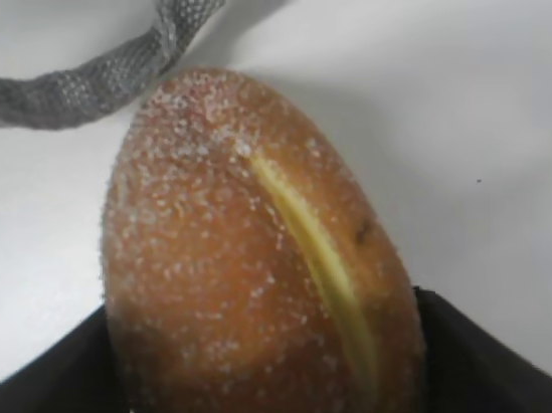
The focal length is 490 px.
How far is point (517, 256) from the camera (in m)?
0.154
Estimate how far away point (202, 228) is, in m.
0.088
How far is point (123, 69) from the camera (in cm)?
12.8
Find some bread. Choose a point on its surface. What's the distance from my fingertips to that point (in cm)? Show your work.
Where the fingertips would meet: pixel (272, 326), depth: about 12.1 cm
Bread: pixel (254, 281), depth: about 8.5 cm
Ahead = object depth - fingertip depth = 8.5 - 12.1 = -3.6 cm
Right of the fingertips: about -0.3 cm
Down from the fingertips: about -1.5 cm
Distance = sqrt(ahead^2 + right^2 + down^2) = sqrt((-3.6)^2 + (-0.3)^2 + (-1.5)^2) = 3.9 cm
